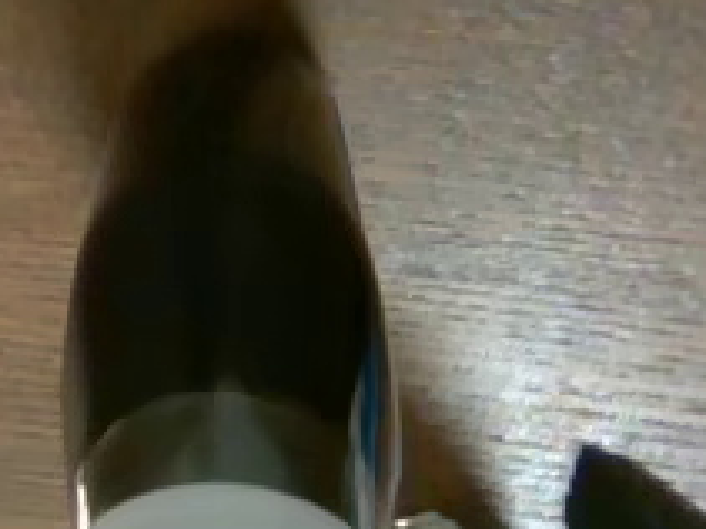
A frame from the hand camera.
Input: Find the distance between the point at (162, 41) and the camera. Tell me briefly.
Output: Its depth is about 16.2 centimetres.
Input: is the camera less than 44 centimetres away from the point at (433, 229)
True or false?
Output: true
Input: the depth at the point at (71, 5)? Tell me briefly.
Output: I'd estimate 15.8 centimetres.
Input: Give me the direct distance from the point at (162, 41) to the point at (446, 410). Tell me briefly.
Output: Straight line: 8.1 centimetres.
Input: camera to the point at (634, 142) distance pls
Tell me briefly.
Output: 17.9 centimetres, roughly.
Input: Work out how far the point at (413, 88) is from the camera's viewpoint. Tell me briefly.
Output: Its depth is about 17.1 centimetres.
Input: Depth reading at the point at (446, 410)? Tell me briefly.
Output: The depth is 19.9 centimetres.
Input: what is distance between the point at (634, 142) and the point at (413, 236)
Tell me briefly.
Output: The distance is about 3.6 centimetres.
